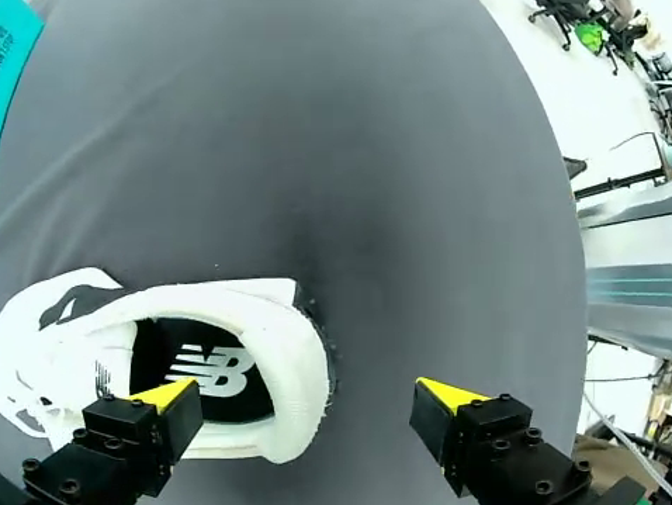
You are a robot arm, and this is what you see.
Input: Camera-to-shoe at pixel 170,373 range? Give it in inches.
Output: 5.6
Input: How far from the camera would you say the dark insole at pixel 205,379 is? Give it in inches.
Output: 5.6
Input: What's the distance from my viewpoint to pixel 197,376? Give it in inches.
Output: 5.7
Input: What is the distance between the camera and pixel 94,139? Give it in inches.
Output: 7.2
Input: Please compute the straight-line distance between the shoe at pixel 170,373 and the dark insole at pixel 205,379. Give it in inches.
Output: 0.9
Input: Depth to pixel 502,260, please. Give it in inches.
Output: 9.0
